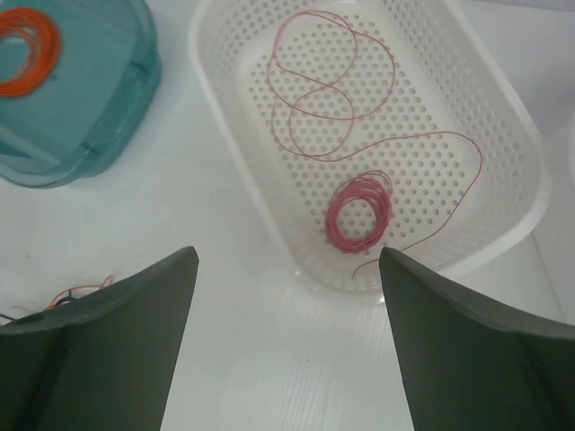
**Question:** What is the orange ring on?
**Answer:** The orange ring is on the teal container.

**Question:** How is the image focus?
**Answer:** Soft and slightly blurry

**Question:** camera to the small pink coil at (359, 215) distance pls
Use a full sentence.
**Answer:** From the viewpoint of this photo, the small pink coil at (359, 215) is 0.38 m away.

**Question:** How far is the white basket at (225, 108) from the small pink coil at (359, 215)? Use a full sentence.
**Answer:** The distance separating the white basket at (225, 108) and the small pink coil at (359, 215) is roughly 0.18 m.

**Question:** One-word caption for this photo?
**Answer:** Wires

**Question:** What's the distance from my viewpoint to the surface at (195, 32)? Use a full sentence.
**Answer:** The camera is separated from the surface at (195, 32) by 0.35 m.

